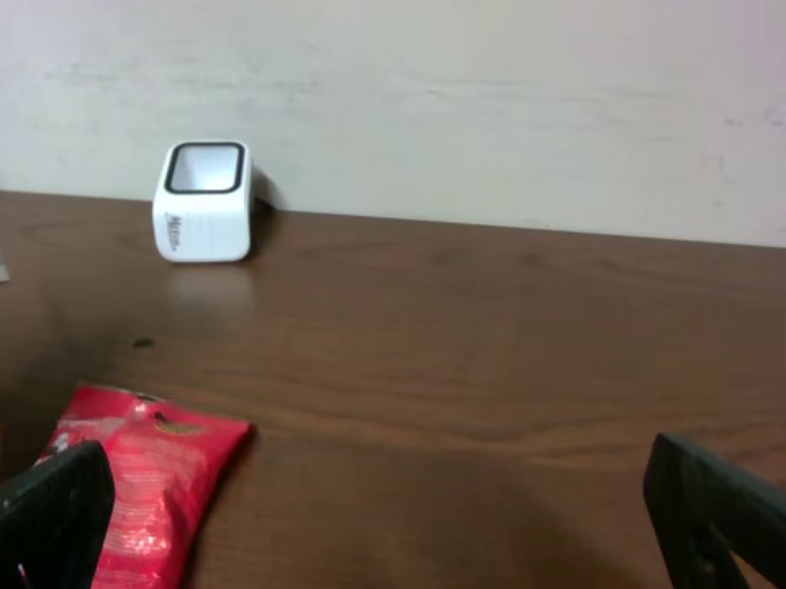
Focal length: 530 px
Which of the red packet near <169, 444> or the white barcode scanner would a wiper moving upward from the image's bottom border reach sooner? Format: JSON
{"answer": "the red packet"}
Viewed upside down, would the white barcode scanner look higher in the photo than the red packet near <169, 444>? Format: JSON
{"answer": "no"}
Want the white barcode scanner closer to the image centre? Push it from which side, right or left? Format: JSON
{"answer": "left"}
Suppose the white barcode scanner gets nudged to the left in the picture; would it end up more centred? Format: JSON
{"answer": "no"}
